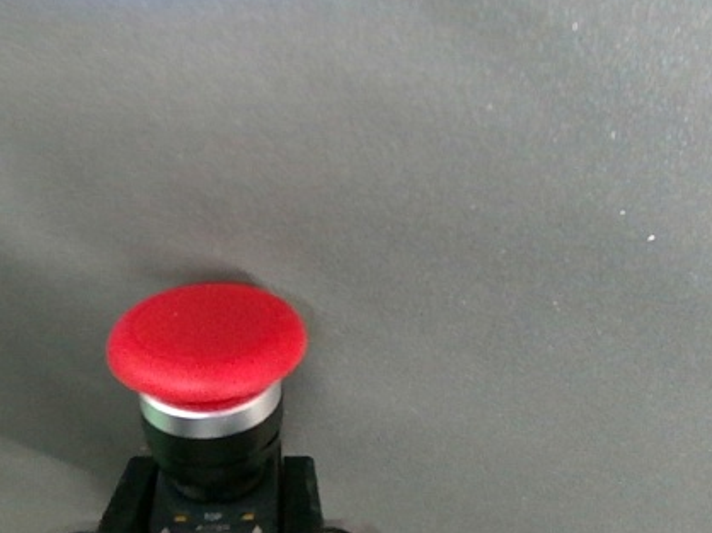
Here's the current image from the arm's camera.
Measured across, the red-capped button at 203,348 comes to 37mm.
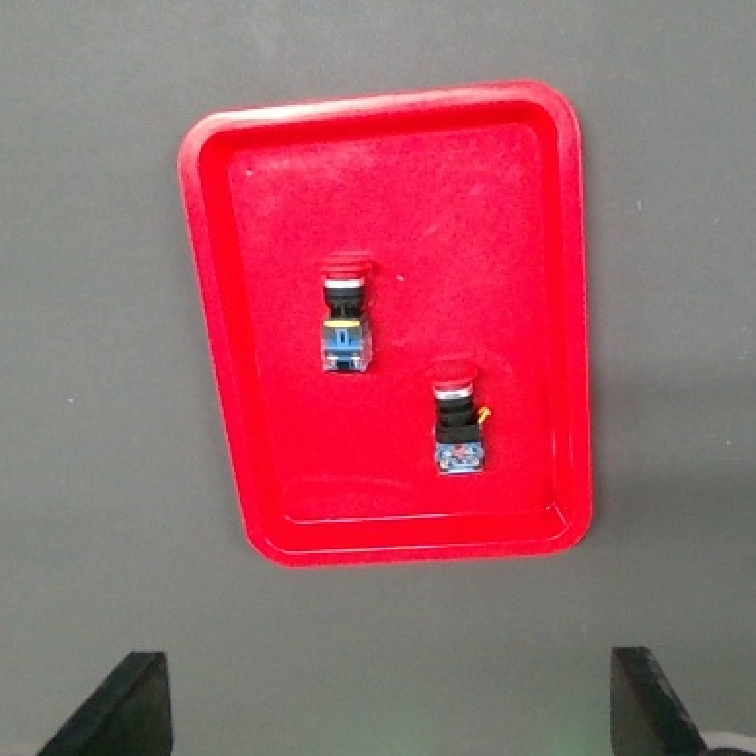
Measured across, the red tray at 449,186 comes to 264mm.
